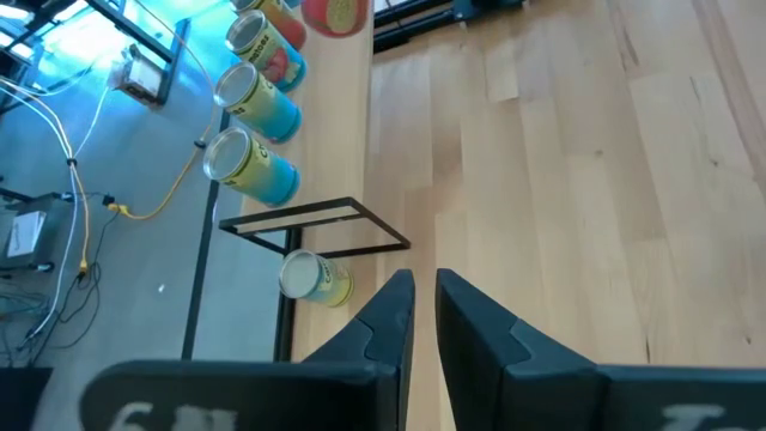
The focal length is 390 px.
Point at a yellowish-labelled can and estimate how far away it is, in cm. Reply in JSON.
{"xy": [315, 279], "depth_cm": 52.0}
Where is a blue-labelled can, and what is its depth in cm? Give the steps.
Position in the image: (241, 163)
Opposite edges: (208, 145), (297, 186)
Apparent size = sqrt((297 - 208)^2 + (186 - 145)^2) = 98 px
Physical size ≈ 11.8 cm
Depth = focal length * physical size / apparent size = 390 * 11.8 / 98 = 47.0 cm
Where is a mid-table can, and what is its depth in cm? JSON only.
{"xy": [256, 42], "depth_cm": 51.3}
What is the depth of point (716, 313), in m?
0.41
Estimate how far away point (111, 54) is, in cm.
331.2
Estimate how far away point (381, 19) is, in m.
0.75
